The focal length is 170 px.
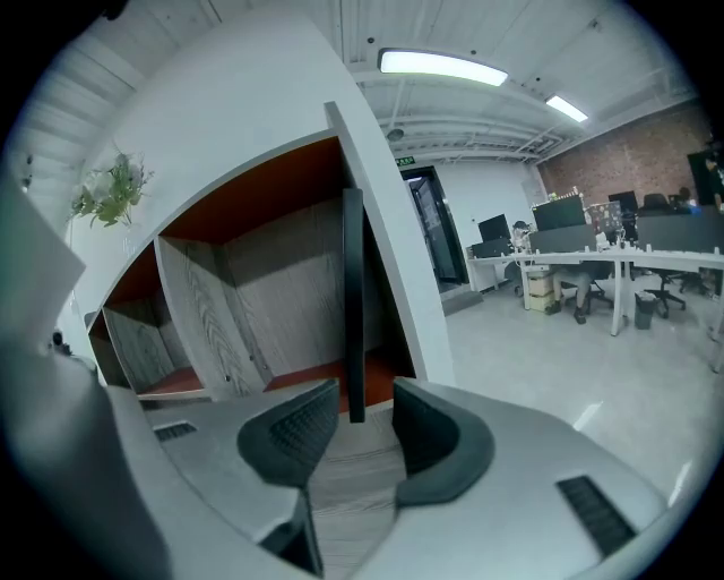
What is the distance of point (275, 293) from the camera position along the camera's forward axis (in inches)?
10.57

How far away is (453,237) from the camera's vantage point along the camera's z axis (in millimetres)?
2961

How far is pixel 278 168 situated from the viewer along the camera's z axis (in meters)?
0.138

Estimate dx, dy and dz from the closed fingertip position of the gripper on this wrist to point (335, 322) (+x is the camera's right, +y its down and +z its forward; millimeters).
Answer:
(-42, -3, 172)

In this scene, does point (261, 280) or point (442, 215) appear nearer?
point (261, 280)

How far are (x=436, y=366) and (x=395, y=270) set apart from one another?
252 millimetres

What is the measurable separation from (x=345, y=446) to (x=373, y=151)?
611 millimetres

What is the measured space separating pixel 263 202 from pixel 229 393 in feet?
0.856

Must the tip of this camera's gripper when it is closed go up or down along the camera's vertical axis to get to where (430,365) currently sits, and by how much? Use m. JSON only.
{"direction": "down", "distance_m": 0.087}

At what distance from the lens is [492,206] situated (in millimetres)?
2736

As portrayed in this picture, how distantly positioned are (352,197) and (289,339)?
0.865ft

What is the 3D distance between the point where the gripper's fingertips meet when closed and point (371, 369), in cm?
14.1

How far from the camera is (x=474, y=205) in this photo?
2759mm

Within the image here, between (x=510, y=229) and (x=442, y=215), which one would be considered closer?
(x=510, y=229)

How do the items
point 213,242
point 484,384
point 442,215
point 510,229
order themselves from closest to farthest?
point 213,242, point 484,384, point 510,229, point 442,215

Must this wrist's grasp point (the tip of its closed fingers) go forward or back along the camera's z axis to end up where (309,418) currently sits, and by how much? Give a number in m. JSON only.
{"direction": "back", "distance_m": 0.030}

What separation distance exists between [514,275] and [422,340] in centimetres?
306.5

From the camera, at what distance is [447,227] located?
9.750ft

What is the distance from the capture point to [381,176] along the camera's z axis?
0.258 metres

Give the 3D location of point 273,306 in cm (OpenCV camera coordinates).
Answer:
(-15.7, 2.4, 27.1)

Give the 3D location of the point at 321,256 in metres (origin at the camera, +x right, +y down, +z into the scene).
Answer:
(-0.069, -0.057, 0.264)

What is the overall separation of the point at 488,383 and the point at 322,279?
5.533ft

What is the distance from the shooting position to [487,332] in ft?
6.068

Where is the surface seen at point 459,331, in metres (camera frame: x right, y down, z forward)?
(1.313, 0.544, 2.163)

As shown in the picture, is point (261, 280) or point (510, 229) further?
point (510, 229)

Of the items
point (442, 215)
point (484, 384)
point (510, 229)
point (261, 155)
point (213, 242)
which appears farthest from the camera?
point (442, 215)

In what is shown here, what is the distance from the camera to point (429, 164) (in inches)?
104.47
